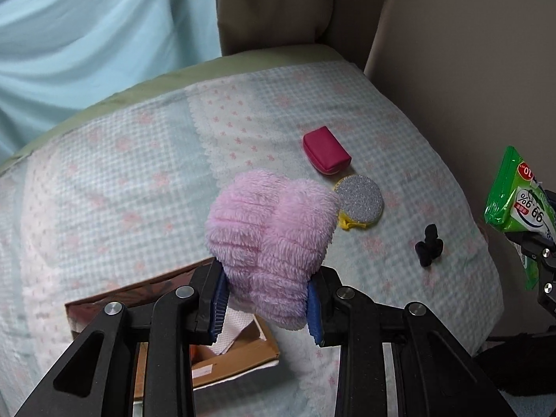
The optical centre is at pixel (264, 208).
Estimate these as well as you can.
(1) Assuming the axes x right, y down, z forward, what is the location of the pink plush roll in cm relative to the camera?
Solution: (0.2, 1.5, 9.0)
